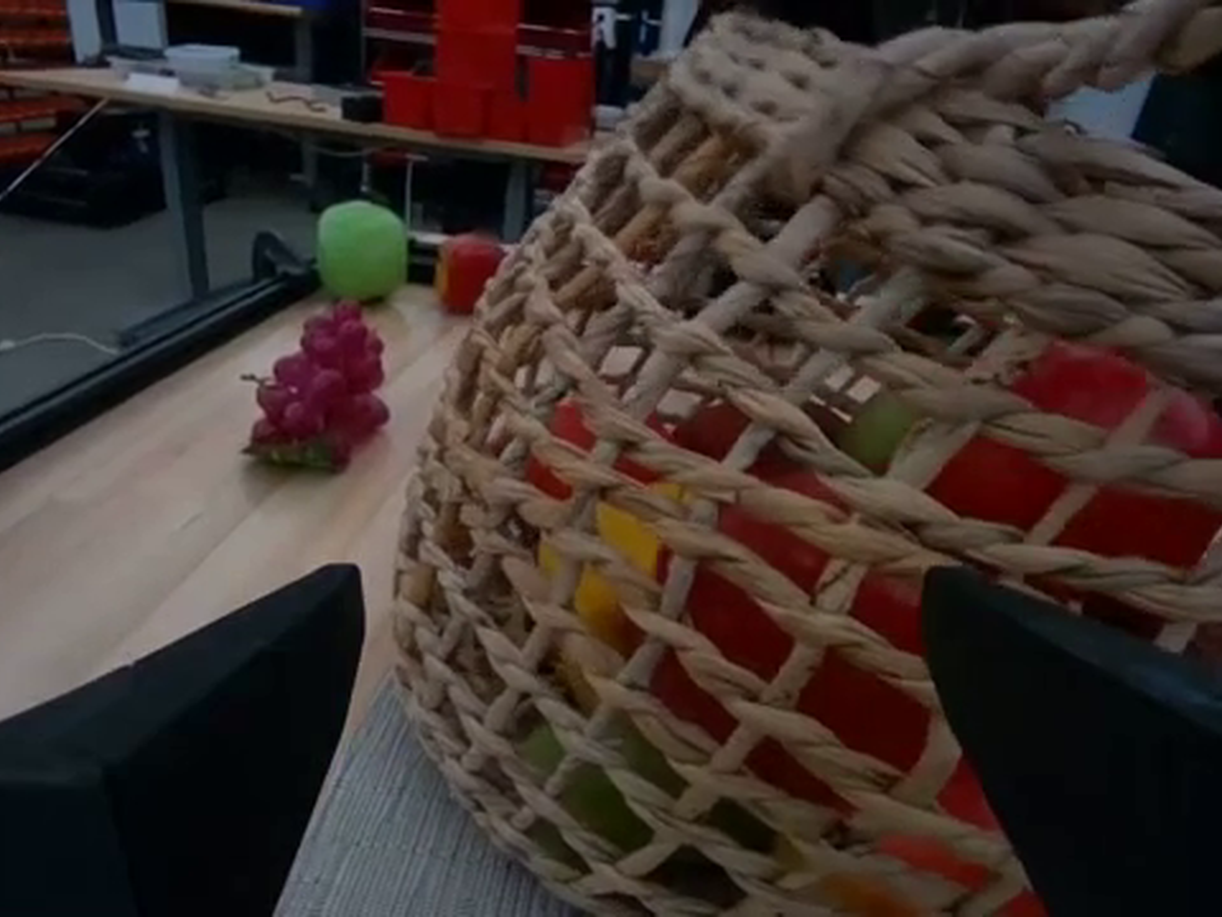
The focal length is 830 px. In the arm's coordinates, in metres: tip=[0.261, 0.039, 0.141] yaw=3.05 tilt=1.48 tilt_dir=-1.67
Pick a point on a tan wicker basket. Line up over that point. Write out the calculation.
Tan wicker basket: pixel (810, 151)
Going straight down, the gripper lands: below the image
Gap right in the image ≈ 0.026 m
Gap up in the image ≈ 0.068 m
Image right, in the arm's axes = (cos(yaw), sin(yaw)) = (cos(3.05), sin(3.05)) = (-0.996, 0.091)
Image up, in the arm's axes = (-sin(yaw), cos(yaw)) = (-0.091, -0.996)
Move = gap right × image right + gap up × image up = 0.026 × (-0.996, 0.091) + 0.068 × (-0.091, -0.996) = (-0.032, -0.065) m
Target = tip + move = (0.261, 0.039) + (-0.032, -0.065) = (0.229, -0.026) m
Distance to move = √((-0.032)² + (-0.065)²) = 0.072 m
Lined up before the move (within 0.02 m)? 0.072 ≥ 0.02, so no
